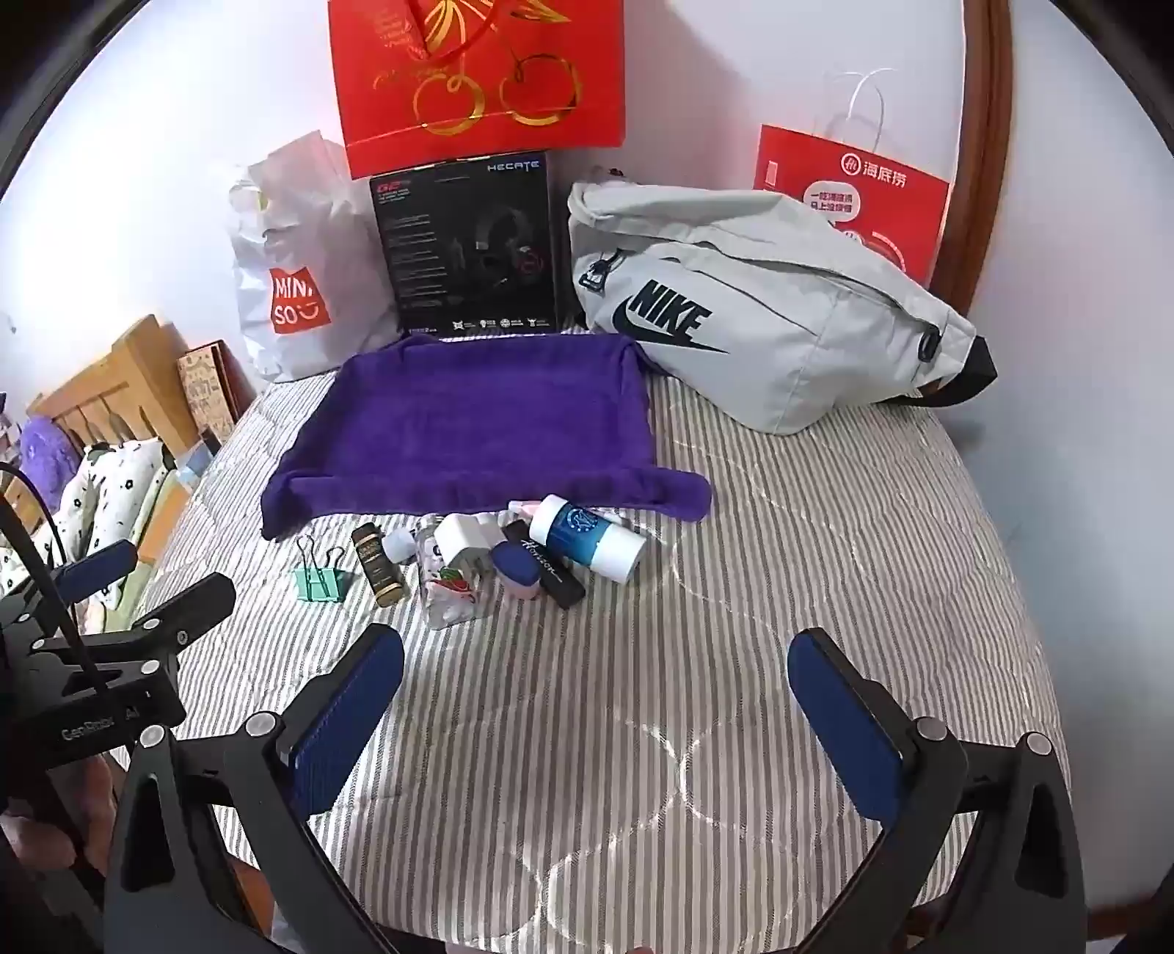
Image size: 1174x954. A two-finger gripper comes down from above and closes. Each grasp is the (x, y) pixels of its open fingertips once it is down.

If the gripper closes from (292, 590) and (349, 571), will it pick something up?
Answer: Yes

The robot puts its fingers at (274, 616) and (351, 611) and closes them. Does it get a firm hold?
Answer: No

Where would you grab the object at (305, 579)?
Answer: [[282, 589], [364, 575]]

